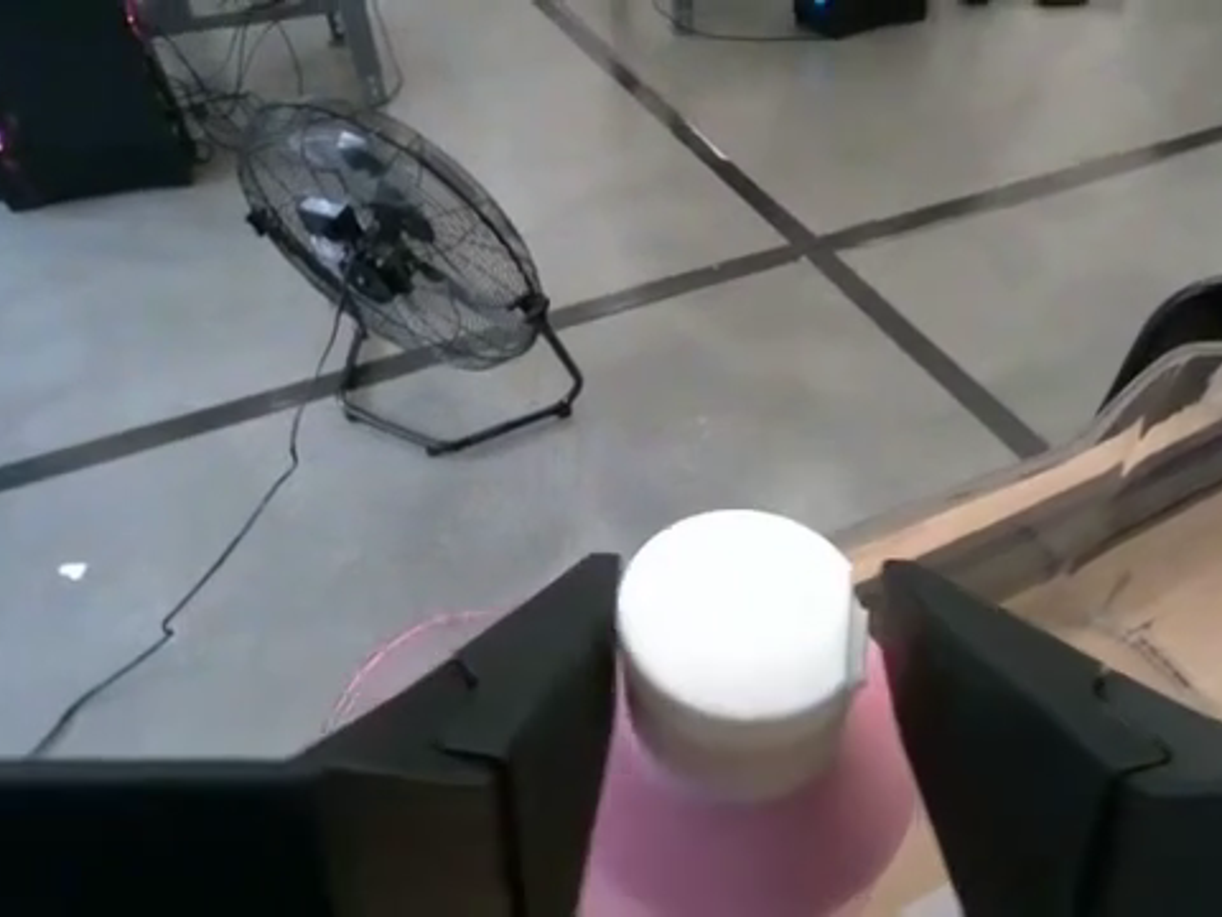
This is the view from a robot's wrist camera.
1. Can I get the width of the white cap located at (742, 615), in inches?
Something like 1 in.
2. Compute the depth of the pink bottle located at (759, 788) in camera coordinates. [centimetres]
9 cm, roughly.
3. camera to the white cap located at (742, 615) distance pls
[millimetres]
88 mm or so.
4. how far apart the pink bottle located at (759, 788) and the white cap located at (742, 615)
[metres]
Looks like 0.02 m.
